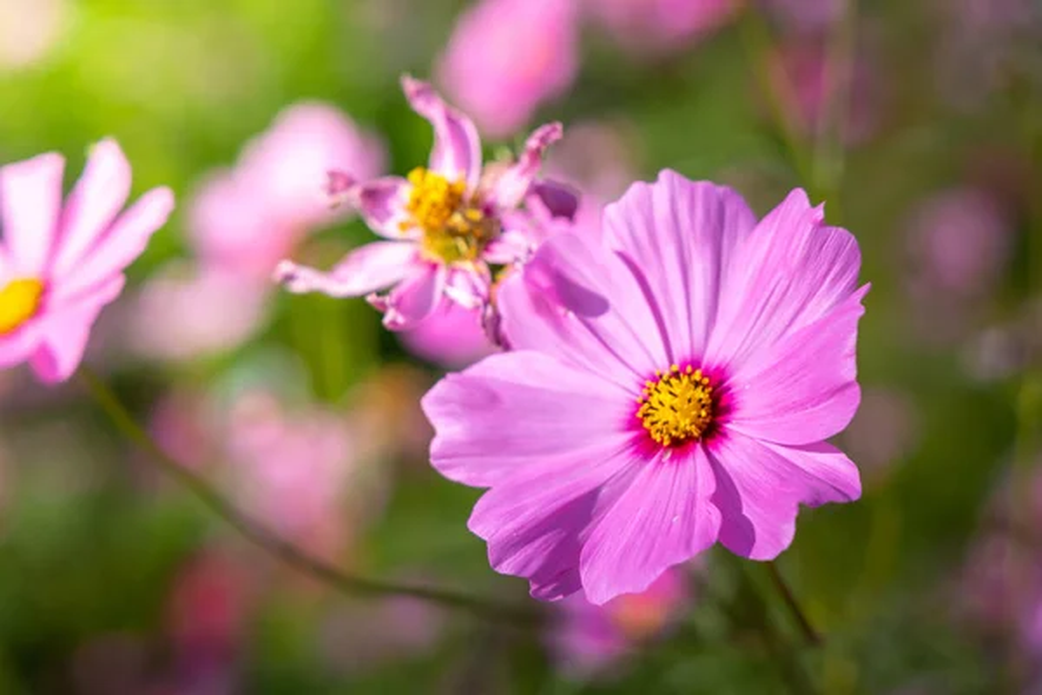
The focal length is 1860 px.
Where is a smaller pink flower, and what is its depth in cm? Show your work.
Pixel: (431, 223)
Endpoints: (358, 296), (546, 125)
Apparent span = sqrt((546 - 358)**2 + (296 - 125)**2) = 254 px
True span ~ 4.2 cm
Depth = focal length * true span / apparent span = 1860 * 4.2 / 254 = 30.8 cm
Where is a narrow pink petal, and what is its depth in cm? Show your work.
Pixel: (520, 416)
Endpoints: (435, 430), (627, 398)
Apparent span = sqrt((627 - 435)**2 + (430 - 398)**2) = 195 px
True span ~ 3.0 cm
Depth = focal length * true span / apparent span = 1860 * 3.0 / 195 = 28.6 cm
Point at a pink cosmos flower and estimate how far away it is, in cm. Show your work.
Pixel: (659, 391)
Endpoints: (481, 537), (846, 231)
Apparent span = sqrt((846 - 481)**2 + (537 - 231)**2) = 476 px
True span ~ 7.1 cm
Depth = focal length * true span / apparent span = 1860 * 7.1 / 476 = 27.7 cm
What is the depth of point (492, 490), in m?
0.274
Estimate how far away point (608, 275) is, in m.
0.284
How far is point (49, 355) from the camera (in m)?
0.297
